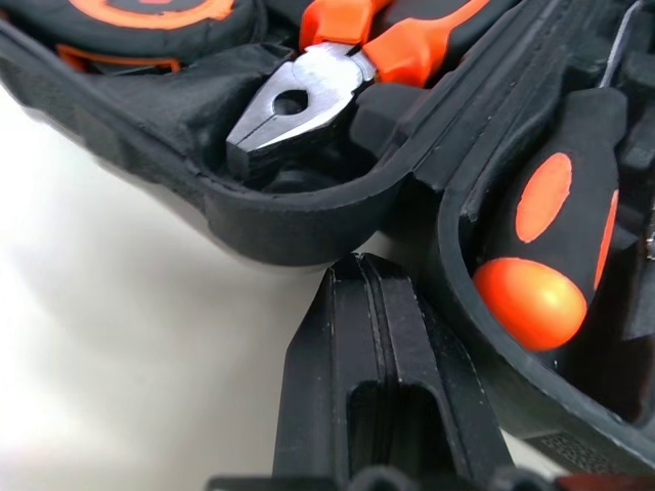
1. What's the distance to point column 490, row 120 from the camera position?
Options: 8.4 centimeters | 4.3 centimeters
8.4 centimeters
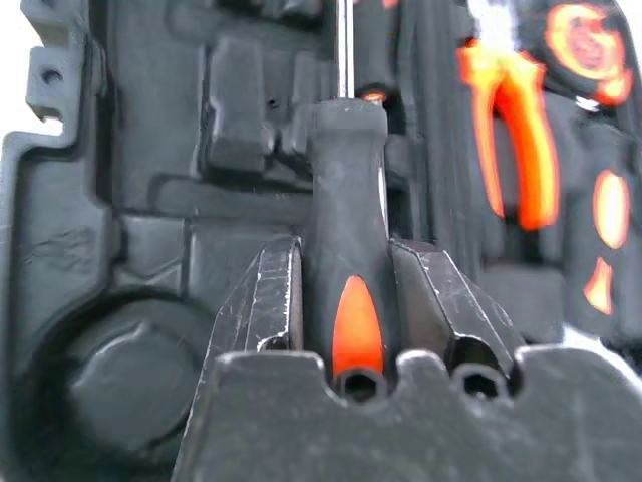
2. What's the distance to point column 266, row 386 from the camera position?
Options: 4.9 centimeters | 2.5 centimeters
4.9 centimeters
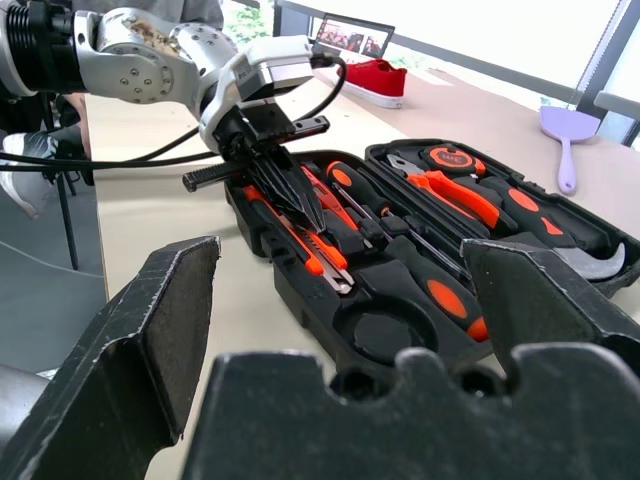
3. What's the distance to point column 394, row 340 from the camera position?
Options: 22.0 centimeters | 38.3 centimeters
22.0 centimeters
